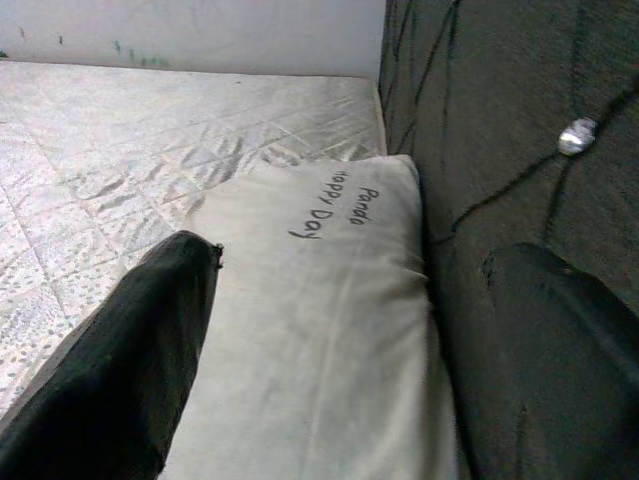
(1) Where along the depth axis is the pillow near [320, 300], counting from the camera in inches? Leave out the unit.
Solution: 13.2
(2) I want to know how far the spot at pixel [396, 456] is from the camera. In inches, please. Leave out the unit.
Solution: 9.9
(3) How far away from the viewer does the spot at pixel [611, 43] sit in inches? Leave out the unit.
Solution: 7.1
